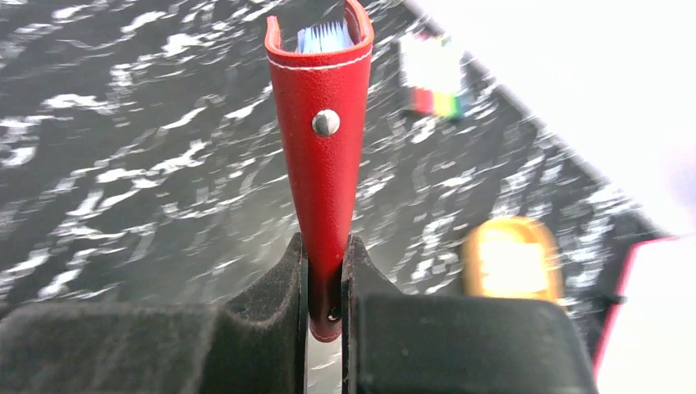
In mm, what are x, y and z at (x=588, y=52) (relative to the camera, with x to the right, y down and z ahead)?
(332, -206, 488)

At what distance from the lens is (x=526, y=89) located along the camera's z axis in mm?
581

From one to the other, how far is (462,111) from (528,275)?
253mm

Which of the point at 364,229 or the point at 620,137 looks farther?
the point at 620,137

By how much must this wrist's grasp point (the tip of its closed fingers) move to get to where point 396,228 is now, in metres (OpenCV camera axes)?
(0.068, 0.018, 0.303)

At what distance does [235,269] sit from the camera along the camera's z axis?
0.39 metres

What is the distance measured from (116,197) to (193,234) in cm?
9.0

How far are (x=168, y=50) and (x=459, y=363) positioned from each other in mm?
523

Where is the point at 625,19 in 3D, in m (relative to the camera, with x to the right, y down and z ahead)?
(0.345, -0.225, 0.438)

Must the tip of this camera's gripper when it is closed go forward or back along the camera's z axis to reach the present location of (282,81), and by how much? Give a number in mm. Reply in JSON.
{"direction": "back", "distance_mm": 70}

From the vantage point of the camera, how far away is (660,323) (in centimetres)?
44.4

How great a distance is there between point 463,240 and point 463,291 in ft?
0.22

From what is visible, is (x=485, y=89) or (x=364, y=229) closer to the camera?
(x=364, y=229)

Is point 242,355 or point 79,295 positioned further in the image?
point 79,295

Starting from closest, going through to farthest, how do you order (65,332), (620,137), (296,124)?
(65,332) < (296,124) < (620,137)

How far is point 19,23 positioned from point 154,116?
187 mm

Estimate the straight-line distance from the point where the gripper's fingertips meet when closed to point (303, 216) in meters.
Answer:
0.05

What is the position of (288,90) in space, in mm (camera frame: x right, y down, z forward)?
(-13, -25, 80)

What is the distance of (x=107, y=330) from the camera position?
31 mm

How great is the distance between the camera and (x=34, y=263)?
0.34 m

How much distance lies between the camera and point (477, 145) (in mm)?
531

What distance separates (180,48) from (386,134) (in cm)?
29.2

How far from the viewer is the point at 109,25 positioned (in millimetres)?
438

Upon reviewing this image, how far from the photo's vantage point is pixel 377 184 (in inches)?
18.32

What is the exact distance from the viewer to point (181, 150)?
0.41 meters

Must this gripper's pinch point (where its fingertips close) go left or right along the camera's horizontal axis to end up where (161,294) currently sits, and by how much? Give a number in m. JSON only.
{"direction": "left", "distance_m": 0.183}

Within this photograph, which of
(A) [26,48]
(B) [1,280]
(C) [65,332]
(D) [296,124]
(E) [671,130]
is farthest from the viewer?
(E) [671,130]
